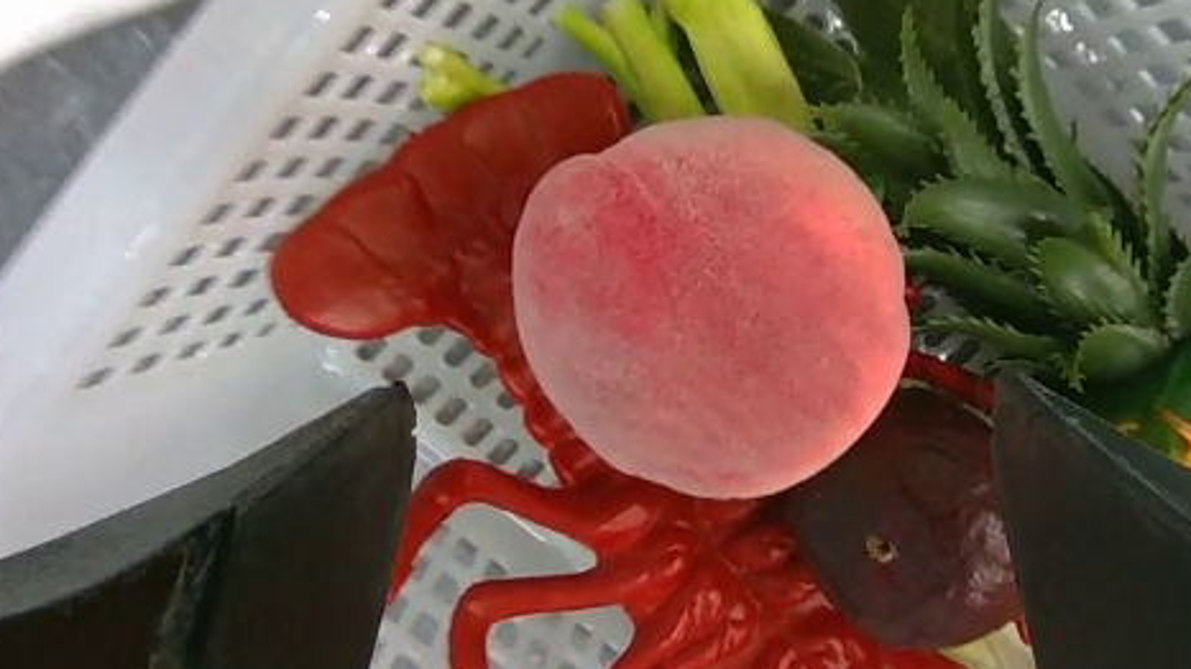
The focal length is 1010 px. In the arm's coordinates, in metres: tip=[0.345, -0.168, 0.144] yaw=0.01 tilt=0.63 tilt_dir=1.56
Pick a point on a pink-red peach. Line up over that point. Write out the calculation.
Pink-red peach: pixel (711, 315)
Going straight down, the gripper lands at: (701, 363)
Gap right in the image ≈ 0.002 m
Gap up in the image ≈ 0.008 m
Image right, in the arm's axes = (cos(yaw), sin(yaw)) = (cos(0.01), sin(0.01)) = (1.000, 0.010)
Image up, in the arm's axes = (-sin(yaw), cos(yaw)) = (-0.010, 1.000)
Move = gap right · image right + gap up · image up = 0.002 · (1.000, 0.010) + 0.008 · (-0.010, 1.000) = (0.002, 0.008) m
Target = tip + move = (0.345, -0.168) + (0.002, 0.008) = (0.347, -0.160) m
Distance to move = √(0.002² + 0.008²) = 0.008 m
Lined up before the move (within 0.02 m)? 0.008 < 0.02, so yes
